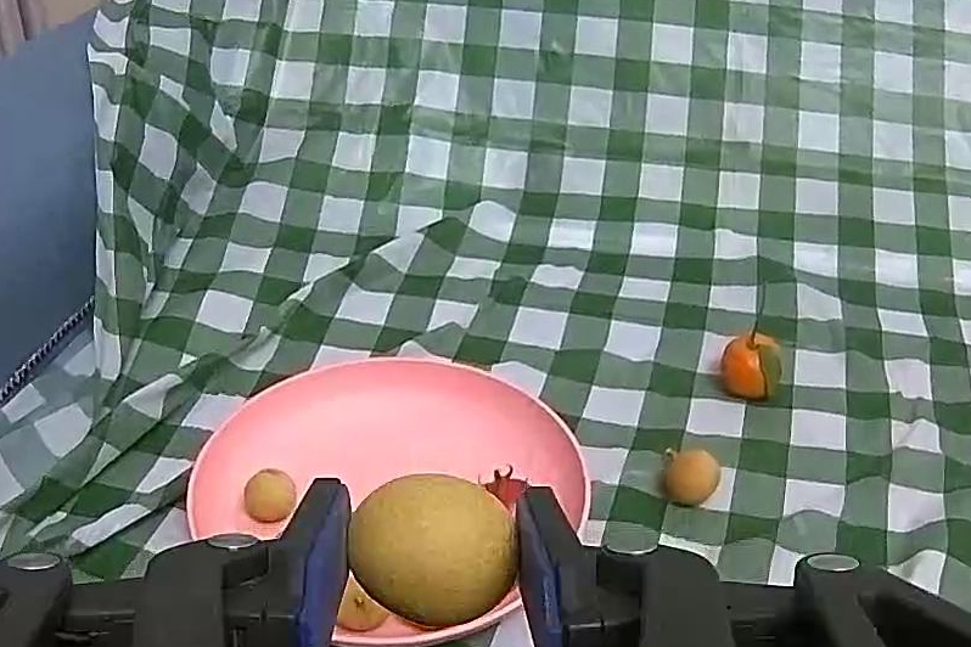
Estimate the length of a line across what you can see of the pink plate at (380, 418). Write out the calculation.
Actual size ≈ 19.2 cm
Edge pixels: (202, 449), (575, 439)
Size in the image = √((575 − 202)² + (449 − 439)²) = 373 px
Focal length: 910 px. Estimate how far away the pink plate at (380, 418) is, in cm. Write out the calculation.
Depth = focal length × actual size / size in the image = 910 × 19.2 / 373 = 46.8 cm
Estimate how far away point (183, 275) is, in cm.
61.8
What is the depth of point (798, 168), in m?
0.66
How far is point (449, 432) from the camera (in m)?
0.49
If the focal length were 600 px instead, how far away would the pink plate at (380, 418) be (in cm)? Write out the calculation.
Depth = focal length × actual size / size in the image = 600 × 19.2 / 373 = 30.9 cm
